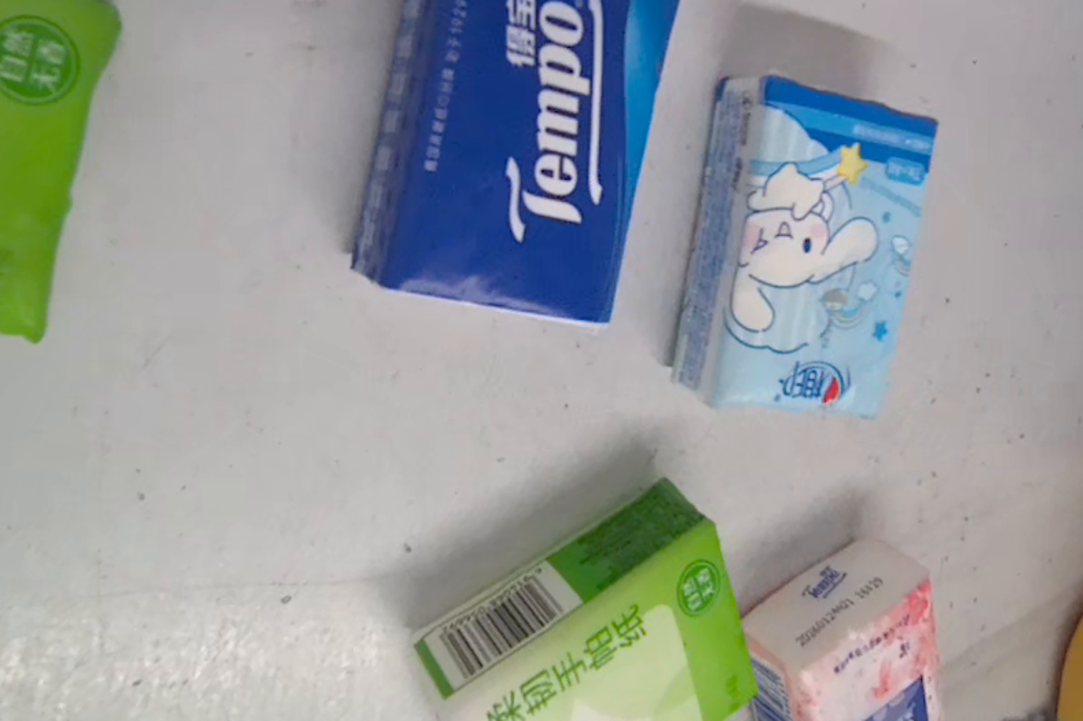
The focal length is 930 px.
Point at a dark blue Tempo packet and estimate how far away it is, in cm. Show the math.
Location: (542, 7)
Endpoints: (390, 71), (649, 124)
Apparent span = √((649 - 390)² + (124 - 71)²) = 264 px
Actual span ≈ 5.3 cm
Depth = focal length × actual span / apparent span = 930 × 5.3 / 264 = 18.7 cm
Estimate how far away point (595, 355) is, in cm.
22.7
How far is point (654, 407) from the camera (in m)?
0.238
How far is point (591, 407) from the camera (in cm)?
22.9
